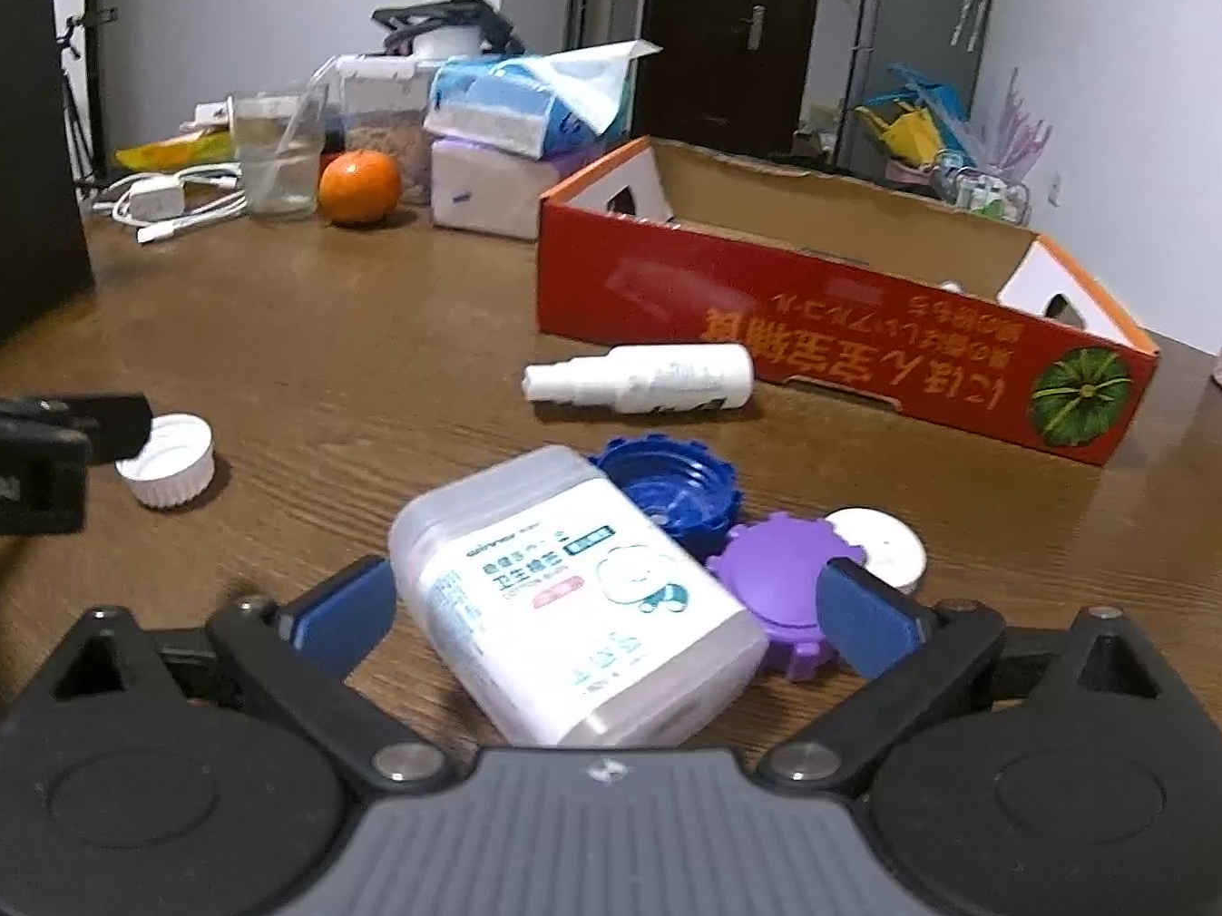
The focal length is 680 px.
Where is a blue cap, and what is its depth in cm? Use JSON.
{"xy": [672, 485], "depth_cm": 23.9}
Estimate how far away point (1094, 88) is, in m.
1.28
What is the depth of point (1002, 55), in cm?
204.3
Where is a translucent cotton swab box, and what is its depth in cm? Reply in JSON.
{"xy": [572, 603], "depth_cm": 15.2}
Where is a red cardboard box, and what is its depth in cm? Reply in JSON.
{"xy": [835, 331], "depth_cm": 30.8}
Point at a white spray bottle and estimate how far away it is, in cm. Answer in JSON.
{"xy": [640, 378], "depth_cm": 28.3}
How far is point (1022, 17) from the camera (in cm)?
180.7
